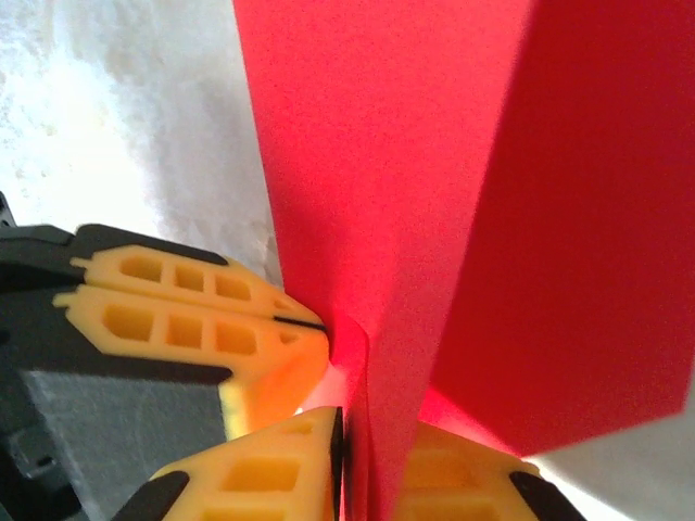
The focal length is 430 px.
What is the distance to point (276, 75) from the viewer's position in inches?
4.06

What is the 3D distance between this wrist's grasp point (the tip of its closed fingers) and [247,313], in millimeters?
39

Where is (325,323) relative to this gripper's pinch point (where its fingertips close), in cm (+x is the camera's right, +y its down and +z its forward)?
(-0.7, -1.9, 2.7)

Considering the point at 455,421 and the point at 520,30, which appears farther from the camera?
the point at 455,421

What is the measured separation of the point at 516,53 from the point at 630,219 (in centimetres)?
3.0

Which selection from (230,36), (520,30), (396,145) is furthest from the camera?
(230,36)

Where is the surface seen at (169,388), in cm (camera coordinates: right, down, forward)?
(-3.4, 2.4, 8.2)

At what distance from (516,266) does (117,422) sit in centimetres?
8.1

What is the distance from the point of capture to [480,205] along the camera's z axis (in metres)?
0.077

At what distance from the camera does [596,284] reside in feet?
0.221

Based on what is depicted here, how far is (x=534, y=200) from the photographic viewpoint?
0.230 ft

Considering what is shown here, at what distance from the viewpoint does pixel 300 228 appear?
115mm

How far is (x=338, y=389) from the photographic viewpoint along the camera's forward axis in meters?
0.120

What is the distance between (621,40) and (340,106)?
5.2 cm

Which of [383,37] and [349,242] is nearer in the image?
[383,37]

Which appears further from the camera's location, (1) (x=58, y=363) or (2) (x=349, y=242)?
(2) (x=349, y=242)

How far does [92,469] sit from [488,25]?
111 millimetres

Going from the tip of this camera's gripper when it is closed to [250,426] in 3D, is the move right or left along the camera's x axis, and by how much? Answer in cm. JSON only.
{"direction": "left", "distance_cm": 2.2}

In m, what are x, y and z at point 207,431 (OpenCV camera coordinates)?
(-0.030, 0.036, 0.091)

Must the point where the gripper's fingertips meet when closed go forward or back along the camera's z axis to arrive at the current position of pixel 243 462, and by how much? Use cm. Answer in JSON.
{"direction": "back", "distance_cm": 2.4}

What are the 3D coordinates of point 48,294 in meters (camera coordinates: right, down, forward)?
(-0.064, 0.006, 0.090)

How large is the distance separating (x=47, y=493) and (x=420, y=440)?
95 millimetres

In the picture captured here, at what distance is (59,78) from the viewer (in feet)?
0.704

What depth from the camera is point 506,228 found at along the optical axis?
0.075 metres

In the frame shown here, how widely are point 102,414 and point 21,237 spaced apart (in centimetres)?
5.0

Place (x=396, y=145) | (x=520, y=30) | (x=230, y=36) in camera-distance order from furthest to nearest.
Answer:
(x=230, y=36)
(x=396, y=145)
(x=520, y=30)

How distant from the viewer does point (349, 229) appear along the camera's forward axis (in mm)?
101
